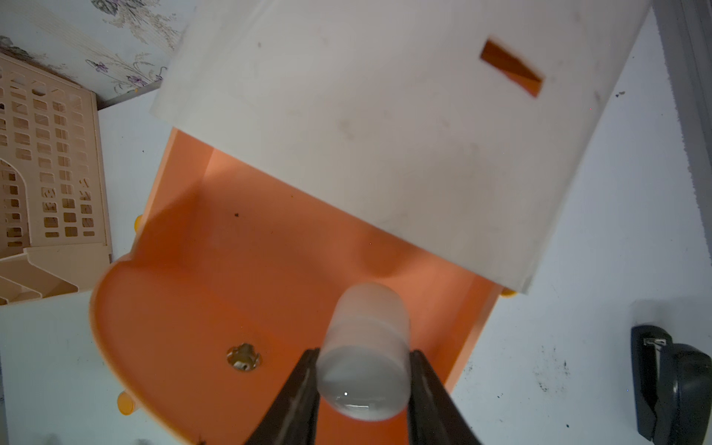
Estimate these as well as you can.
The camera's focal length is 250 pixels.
<question>For this image, determine the depth of the surface at [141, 70].
A: 41 centimeters
B: 85 centimeters
C: 10 centimeters
D: 20 centimeters</question>
<answer>A</answer>
<question>Please report the distance between the lens and the surface at [441, 172].
A: 17 centimeters
B: 8 centimeters</question>
<answer>B</answer>
<question>The surface at [562, 34] and the surface at [272, 376]: how much farther off is the second one?
A: 12 centimeters
B: 5 centimeters
C: 19 centimeters
D: 8 centimeters</question>
<answer>B</answer>
<question>Is the surface at [420, 216] at less than 4 centimeters from the camera?
A: No
B: Yes</question>
<answer>A</answer>
